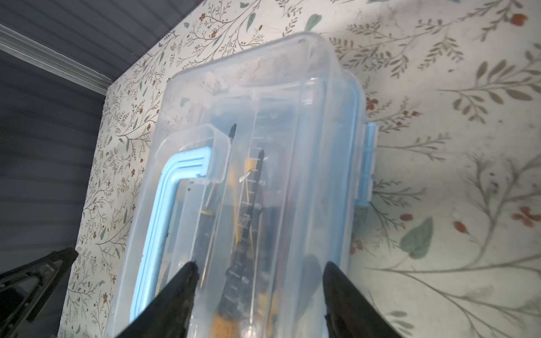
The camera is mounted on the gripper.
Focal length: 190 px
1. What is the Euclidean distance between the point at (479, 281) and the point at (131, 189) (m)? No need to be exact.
0.53 meters
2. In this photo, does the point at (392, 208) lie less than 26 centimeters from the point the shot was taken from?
yes
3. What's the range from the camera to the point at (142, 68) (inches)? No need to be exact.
21 inches
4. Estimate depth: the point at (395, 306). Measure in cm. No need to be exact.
15 centimeters
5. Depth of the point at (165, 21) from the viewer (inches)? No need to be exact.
20 inches
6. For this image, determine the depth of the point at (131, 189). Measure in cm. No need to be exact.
43 centimeters
